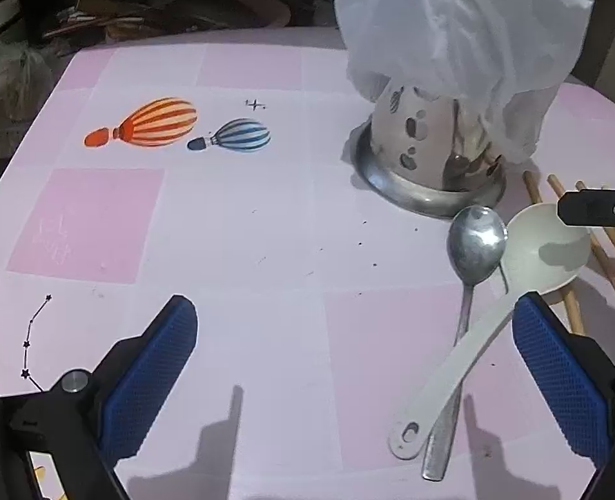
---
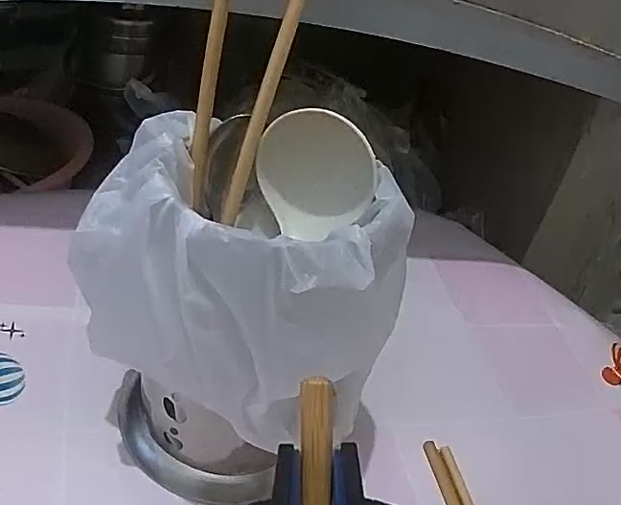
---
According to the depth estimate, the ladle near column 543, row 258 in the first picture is 20.8 centimetres from the camera.
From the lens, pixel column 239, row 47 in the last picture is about 76.3 centimetres away.
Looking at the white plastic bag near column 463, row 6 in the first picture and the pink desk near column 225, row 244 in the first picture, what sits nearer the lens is the white plastic bag.
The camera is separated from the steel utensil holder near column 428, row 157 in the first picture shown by 22.7 centimetres.
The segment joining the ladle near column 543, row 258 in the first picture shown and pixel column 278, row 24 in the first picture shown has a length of 46.3 centimetres.
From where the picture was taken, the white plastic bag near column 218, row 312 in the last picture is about 21.3 centimetres away.
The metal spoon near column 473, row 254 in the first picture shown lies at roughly 21.0 centimetres from the camera.
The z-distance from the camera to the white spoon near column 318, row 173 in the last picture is 26.9 centimetres.
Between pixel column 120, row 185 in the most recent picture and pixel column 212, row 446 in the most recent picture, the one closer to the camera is pixel column 120, row 185 in the most recent picture.
